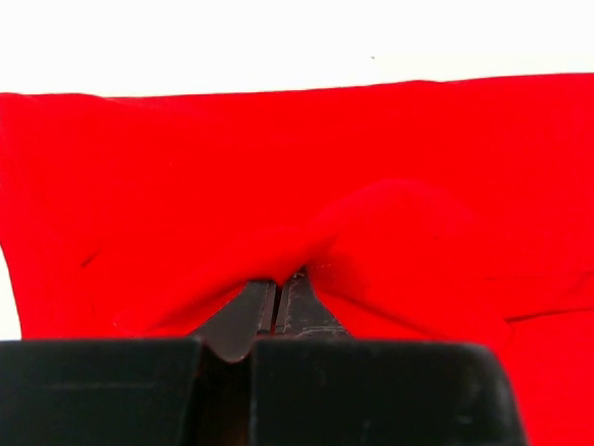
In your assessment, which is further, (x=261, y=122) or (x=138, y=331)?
(x=261, y=122)

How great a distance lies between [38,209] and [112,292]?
2.40 inches

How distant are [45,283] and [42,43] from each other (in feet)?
0.462

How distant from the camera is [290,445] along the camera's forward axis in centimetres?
3.0

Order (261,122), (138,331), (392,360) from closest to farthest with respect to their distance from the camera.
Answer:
(392,360) < (138,331) < (261,122)

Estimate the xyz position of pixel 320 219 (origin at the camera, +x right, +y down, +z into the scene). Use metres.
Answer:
(0.013, -0.002, 0.216)

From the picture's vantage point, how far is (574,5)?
245 millimetres

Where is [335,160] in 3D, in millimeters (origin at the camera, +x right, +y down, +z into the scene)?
(22, -36, 230)

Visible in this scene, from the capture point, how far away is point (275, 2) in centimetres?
24.1

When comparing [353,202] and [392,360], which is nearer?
[392,360]

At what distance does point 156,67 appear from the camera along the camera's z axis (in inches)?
9.32

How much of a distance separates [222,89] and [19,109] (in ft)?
0.363

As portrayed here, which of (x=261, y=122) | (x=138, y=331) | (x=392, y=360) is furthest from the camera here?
(x=261, y=122)

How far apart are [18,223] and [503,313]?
0.910ft

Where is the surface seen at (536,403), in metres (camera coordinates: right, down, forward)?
(0.134, 0.101, 0.220)

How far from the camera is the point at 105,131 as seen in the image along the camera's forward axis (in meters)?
0.226

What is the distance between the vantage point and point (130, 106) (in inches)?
8.98

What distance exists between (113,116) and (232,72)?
0.072 m

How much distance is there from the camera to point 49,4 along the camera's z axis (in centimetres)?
23.8

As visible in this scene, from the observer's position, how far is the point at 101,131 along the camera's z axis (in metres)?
0.226

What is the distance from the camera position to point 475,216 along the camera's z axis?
0.228 m

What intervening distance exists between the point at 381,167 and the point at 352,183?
20mm
